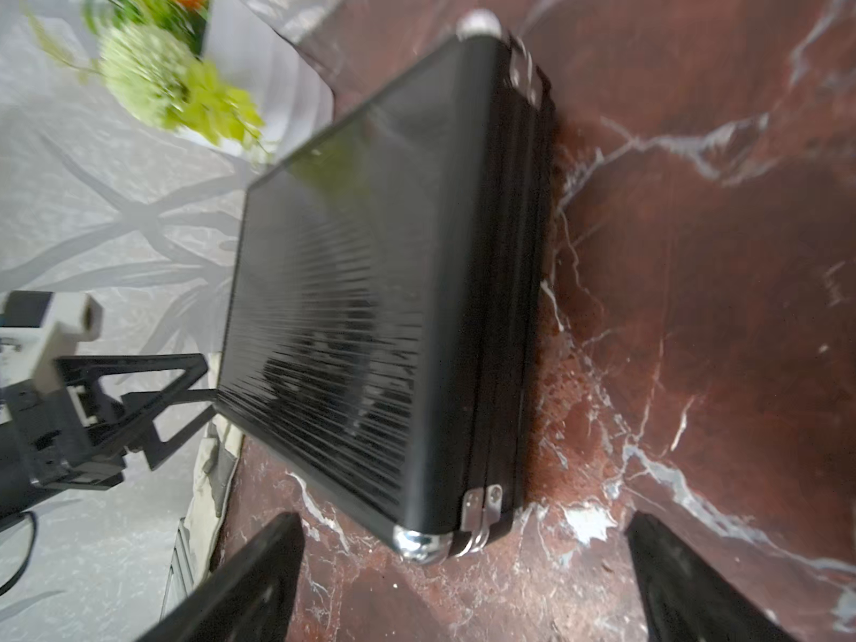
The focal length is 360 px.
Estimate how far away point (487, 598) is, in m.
0.180
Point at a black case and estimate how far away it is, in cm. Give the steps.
Pixel: (378, 377)
Opposite edges: (362, 524), (405, 72)
Size in the image = sqrt((405 - 362)^2 + (524 - 72)^2) = 454 px
Physical size: about 19.0 cm
Depth = focal length * physical size / size in the image = 360 * 19.0 / 454 = 15.1 cm
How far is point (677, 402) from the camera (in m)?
0.135
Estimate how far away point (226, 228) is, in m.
0.570
